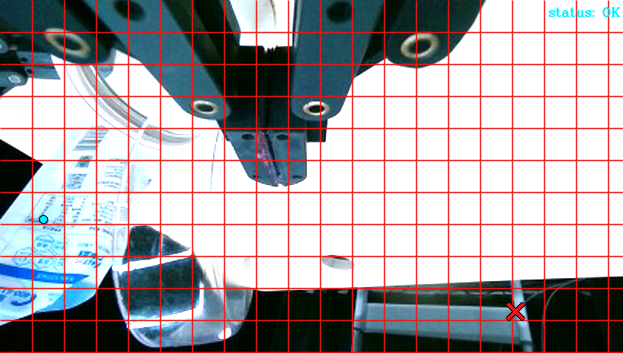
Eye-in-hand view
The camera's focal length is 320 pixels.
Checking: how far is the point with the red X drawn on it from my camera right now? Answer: Roughly 1336 millimetres
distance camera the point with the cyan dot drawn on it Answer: Roughly 244 millimetres
